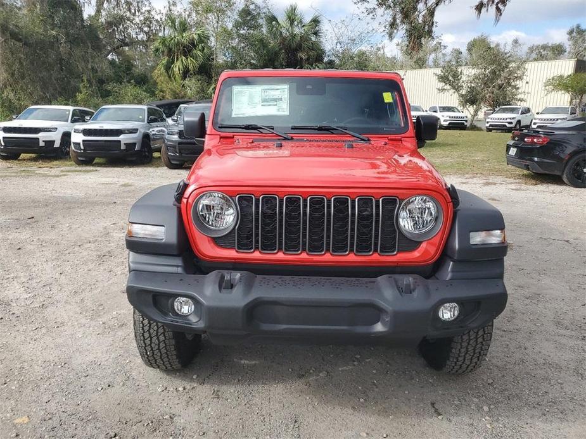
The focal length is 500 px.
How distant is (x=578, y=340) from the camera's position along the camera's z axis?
361 centimetres

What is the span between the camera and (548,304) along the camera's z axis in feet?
13.9

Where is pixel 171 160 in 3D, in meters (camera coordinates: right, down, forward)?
(-3.02, -1.47, 12.41)

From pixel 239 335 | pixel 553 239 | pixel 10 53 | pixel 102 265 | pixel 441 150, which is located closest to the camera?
pixel 239 335

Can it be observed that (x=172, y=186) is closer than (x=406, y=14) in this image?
Yes

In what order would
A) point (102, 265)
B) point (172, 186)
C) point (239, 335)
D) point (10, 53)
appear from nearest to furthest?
point (239, 335)
point (172, 186)
point (102, 265)
point (10, 53)

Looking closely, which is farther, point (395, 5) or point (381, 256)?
point (395, 5)

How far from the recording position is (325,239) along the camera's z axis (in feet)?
8.52

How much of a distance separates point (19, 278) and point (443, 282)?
13.0 feet

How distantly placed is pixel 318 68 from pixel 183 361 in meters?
20.2

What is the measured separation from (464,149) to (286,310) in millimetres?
16943

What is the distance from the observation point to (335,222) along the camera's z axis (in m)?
2.59

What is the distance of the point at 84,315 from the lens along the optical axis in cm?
391

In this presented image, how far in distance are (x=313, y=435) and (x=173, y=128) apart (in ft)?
34.3

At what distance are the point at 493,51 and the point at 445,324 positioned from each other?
32.9 m

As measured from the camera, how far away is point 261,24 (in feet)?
75.6

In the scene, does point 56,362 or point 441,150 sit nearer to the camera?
point 56,362

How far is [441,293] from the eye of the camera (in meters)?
2.41

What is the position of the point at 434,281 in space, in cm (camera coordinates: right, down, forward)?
(71, 31, 250)

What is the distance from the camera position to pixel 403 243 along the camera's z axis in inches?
103

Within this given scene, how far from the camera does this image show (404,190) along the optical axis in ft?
8.36

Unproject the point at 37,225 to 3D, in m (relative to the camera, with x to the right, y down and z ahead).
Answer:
(-3.44, 0.08, 6.73)

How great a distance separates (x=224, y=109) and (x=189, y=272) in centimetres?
166
